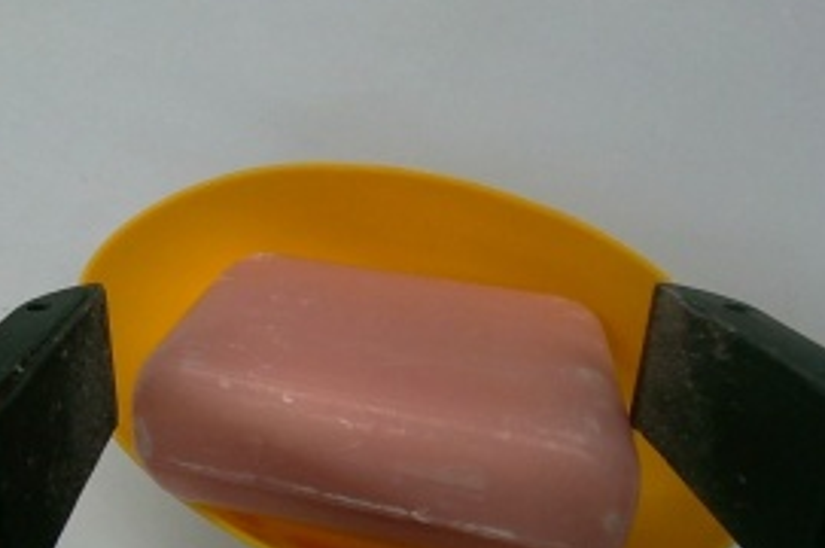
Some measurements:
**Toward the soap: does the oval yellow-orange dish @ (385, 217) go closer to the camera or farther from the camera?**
closer

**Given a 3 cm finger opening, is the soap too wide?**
yes

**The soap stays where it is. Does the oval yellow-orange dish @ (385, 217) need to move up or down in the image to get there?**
down

